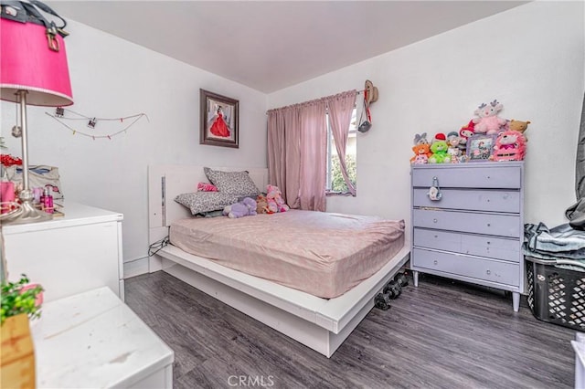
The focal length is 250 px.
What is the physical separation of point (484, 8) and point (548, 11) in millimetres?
450

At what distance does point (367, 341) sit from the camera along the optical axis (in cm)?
152

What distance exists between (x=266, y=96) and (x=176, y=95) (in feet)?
4.97

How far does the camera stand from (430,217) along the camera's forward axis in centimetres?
221

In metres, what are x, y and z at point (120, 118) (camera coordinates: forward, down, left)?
(2.47, -0.76, 1.71)

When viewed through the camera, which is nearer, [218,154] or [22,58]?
[22,58]

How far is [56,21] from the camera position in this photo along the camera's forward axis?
7.21 feet

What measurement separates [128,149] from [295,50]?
6.70 ft

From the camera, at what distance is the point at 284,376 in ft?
4.12

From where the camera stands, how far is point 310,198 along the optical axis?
3418mm

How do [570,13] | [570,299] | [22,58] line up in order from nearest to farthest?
[22,58]
[570,299]
[570,13]

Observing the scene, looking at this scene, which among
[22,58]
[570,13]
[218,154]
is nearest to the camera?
[22,58]

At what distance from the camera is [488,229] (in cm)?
195

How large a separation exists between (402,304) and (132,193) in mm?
2739

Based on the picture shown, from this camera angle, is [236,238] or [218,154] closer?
[236,238]

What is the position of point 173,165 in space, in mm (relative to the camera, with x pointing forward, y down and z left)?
(2809, -324, 1344)

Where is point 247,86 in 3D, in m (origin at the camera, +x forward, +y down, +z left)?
(3.68, -1.60, 0.67)

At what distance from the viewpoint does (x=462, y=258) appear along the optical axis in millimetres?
2059

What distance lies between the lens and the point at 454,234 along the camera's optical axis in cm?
210

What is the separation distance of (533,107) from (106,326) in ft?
10.1

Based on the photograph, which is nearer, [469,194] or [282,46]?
[469,194]

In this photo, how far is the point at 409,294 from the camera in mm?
2156

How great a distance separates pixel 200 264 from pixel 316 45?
2.43m
